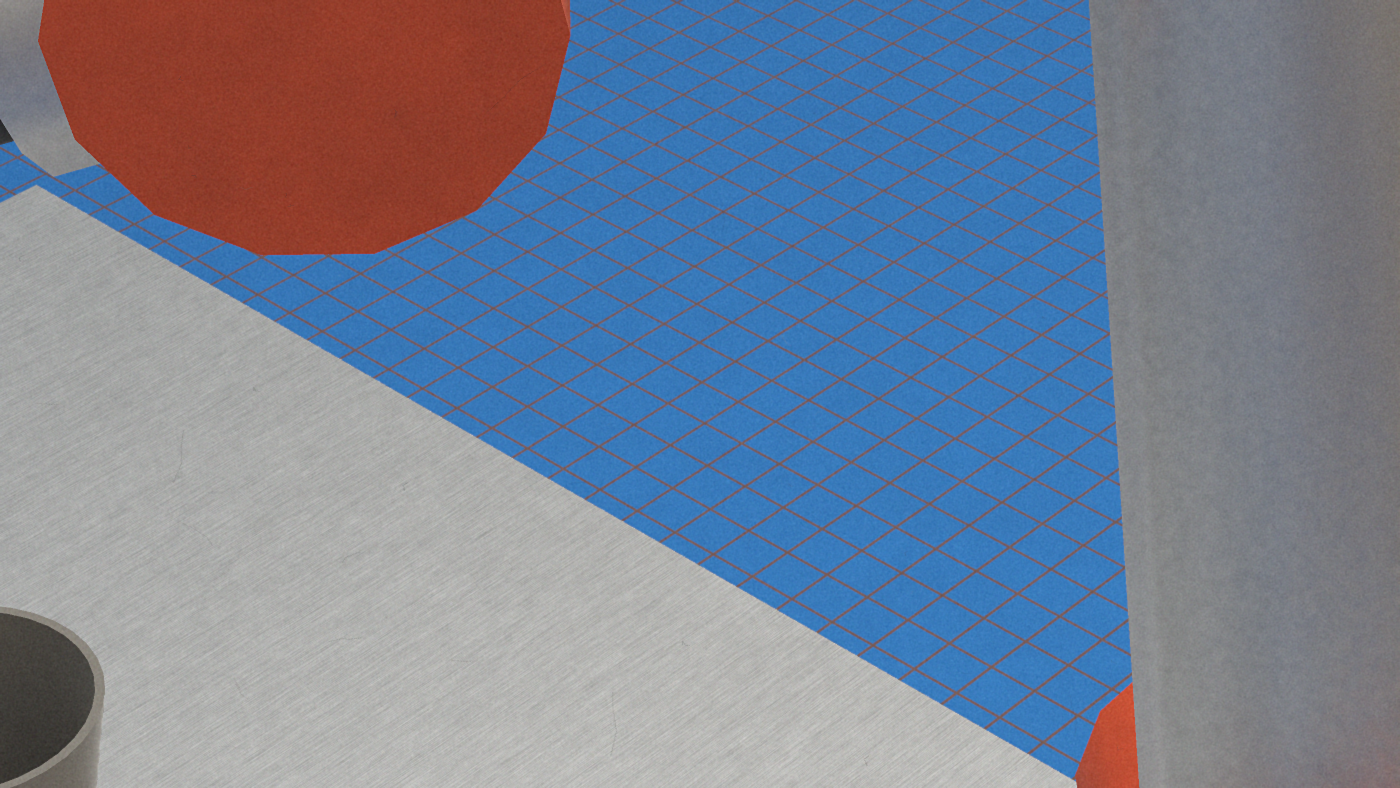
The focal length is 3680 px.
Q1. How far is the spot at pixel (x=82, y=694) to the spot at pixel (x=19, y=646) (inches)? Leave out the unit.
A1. 1.2

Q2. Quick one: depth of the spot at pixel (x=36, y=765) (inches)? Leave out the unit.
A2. 45.8

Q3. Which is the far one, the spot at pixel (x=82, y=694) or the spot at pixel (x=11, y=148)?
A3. spot at pixel (x=11, y=148)

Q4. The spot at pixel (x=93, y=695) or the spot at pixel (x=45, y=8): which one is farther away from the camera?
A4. spot at pixel (x=93, y=695)

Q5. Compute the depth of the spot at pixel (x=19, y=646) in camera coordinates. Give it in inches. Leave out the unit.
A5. 45.1

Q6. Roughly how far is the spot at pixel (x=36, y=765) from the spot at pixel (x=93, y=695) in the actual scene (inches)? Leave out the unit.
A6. 2.3

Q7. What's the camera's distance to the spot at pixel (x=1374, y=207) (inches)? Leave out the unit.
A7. 30.8

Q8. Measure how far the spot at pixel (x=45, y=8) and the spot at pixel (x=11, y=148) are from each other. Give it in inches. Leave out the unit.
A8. 102.3

